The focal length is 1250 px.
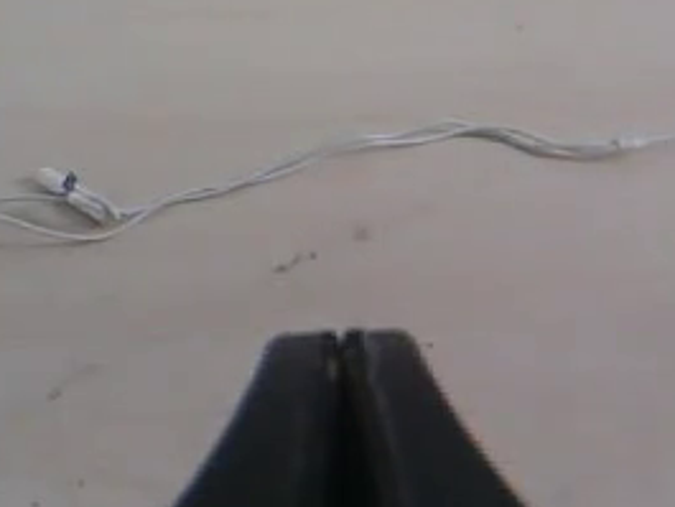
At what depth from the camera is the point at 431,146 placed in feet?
1.424

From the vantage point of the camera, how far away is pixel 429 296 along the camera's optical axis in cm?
38.1

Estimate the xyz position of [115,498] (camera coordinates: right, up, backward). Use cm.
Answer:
(-5.7, -6.2, -33.5)

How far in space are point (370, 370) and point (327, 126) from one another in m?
0.344

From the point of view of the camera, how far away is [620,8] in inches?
19.43

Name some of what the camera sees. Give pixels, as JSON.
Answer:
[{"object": "cable", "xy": [411, 136]}]

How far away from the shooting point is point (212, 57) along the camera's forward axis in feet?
1.582

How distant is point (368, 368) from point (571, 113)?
0.351m

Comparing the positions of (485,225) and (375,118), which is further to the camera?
(375,118)

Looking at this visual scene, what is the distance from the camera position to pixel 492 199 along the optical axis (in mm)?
413

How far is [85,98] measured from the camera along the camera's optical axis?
46.6 centimetres

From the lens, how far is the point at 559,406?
0.349 m

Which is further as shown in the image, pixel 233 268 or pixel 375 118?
pixel 375 118

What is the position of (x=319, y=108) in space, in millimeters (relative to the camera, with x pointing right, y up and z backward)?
(-7, 53, -455)

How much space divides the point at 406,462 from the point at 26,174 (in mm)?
363

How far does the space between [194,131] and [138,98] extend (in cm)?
3.1

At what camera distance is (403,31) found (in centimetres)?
48.9
